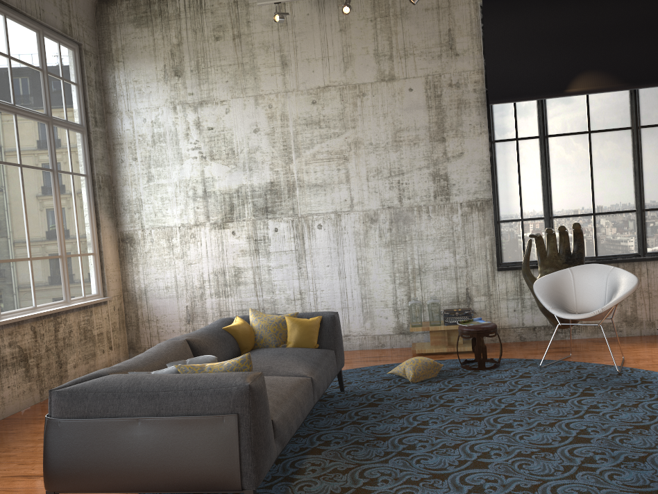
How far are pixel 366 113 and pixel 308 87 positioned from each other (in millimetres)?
845

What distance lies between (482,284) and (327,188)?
2.39 m

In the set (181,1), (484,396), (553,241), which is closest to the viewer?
(484,396)

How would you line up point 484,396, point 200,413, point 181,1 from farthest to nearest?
point 181,1 > point 484,396 > point 200,413

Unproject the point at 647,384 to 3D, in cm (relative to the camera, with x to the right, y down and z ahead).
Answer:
(287, 124, 548)

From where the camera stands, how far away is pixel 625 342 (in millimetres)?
7331

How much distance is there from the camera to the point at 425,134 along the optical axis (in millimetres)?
8016

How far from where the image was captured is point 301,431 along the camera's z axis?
4938mm

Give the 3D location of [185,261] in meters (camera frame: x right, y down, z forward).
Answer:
(-1.99, 0.20, 8.57)

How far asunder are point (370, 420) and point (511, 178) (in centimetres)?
420

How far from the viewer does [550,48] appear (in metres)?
7.73

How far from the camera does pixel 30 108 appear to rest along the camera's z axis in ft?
23.5

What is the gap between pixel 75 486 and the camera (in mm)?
3406

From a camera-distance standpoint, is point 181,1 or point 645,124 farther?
point 181,1

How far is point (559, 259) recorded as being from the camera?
738 cm

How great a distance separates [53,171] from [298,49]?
11.3ft

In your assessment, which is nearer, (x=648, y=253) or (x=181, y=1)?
(x=648, y=253)

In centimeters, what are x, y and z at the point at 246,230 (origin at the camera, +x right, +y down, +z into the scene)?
(-112, -23, 842)

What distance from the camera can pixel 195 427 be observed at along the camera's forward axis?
3.28 meters

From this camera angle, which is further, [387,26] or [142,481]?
[387,26]

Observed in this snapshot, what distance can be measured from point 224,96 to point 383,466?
231 inches

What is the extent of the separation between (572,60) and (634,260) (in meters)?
2.60

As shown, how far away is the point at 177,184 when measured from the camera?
28.1 ft
